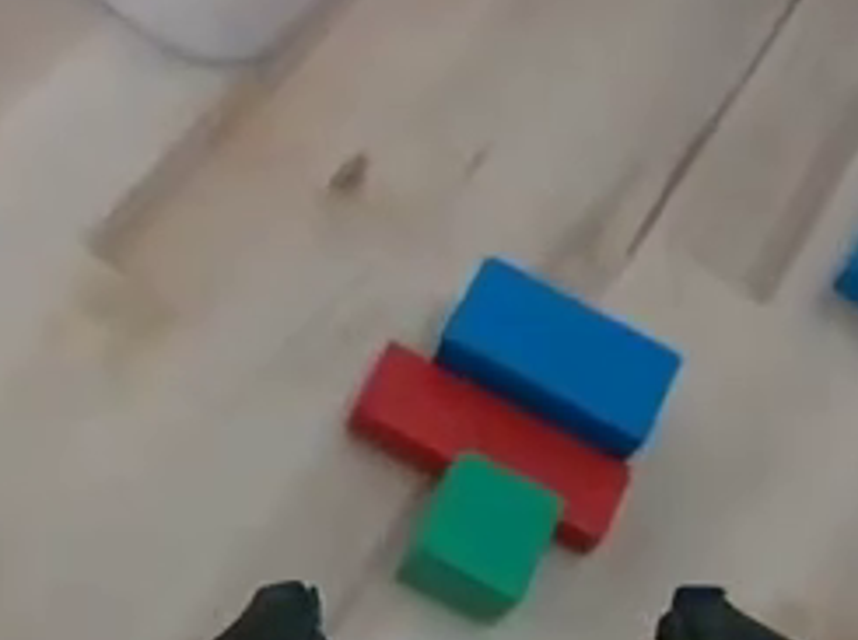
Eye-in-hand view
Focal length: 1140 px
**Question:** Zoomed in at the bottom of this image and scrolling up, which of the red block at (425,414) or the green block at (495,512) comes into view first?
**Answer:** the green block

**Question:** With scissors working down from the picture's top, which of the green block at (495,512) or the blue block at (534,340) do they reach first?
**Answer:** the blue block

